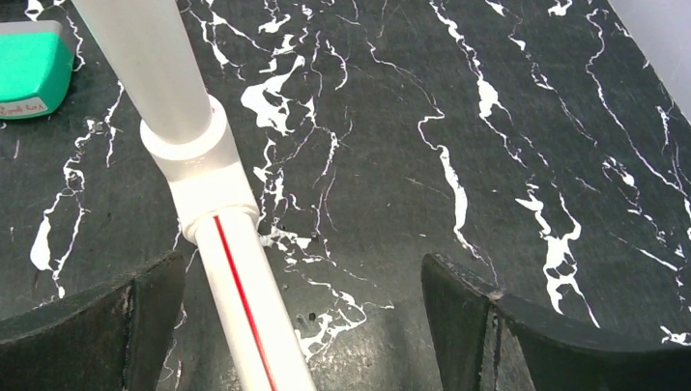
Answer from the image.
The spot at pixel (444, 234) is how far from the camera?
about 20.1 cm
The spot at pixel (4, 337) is how far from the camera?
about 6.9 cm
The spot at pixel (522, 98) is how far from the camera?
about 24.7 cm
The spot at pixel (254, 328) is how far from the camera?
about 14.6 cm
The spot at pixel (238, 332) is how far from the camera?
about 14.6 cm
The spot at pixel (100, 263) is how far from the camera?
about 18.0 cm
distance camera the spot at pixel (109, 129)
about 21.5 cm
Could you tell me how far apart the spot at pixel (522, 98) and the spot at pixel (444, 234) really are?
about 10.2 cm
